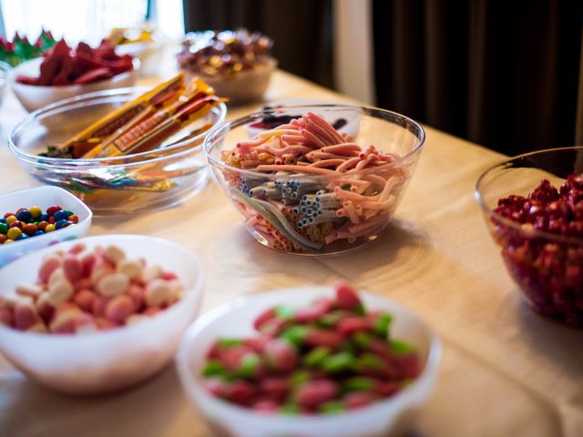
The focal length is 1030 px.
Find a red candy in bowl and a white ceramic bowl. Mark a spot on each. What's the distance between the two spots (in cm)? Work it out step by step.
Red candy in bowl: pixel (71, 74), depth ≈ 126.9 cm
White ceramic bowl: pixel (65, 91), depth ≈ 124.5 cm
Difference across the image ≈ 2.4 cm
Depth difference = 126.9 − 124.5 = 2.4 cm
Total distance = √(difference across the image² + depth difference²) = √(2.4² + 2.4²) = 3.4 cm
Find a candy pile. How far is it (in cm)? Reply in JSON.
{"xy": [313, 360], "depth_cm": 69.1}
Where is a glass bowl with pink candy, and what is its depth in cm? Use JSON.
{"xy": [317, 174], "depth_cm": 90.2}
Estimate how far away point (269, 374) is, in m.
0.695
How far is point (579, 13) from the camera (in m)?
1.311
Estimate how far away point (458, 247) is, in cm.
91.9
